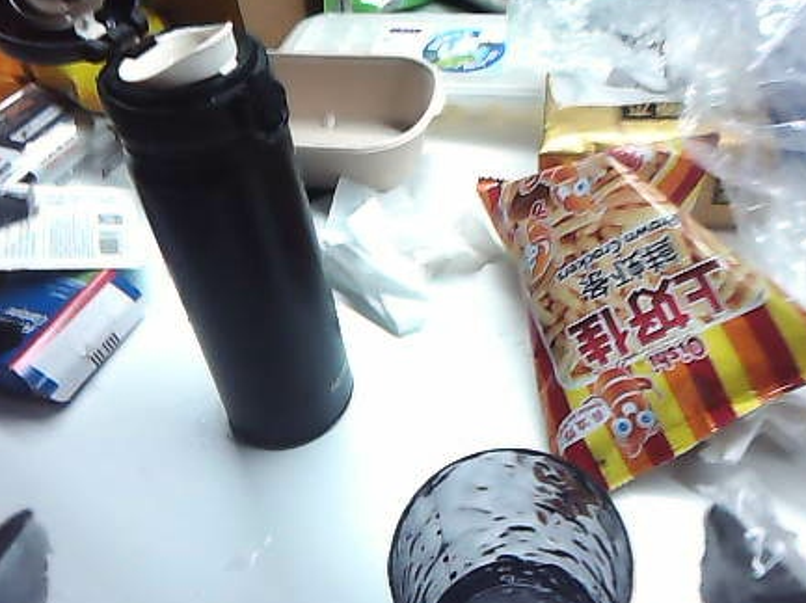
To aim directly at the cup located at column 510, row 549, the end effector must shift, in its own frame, down.
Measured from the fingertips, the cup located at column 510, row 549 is 25.4 cm away.
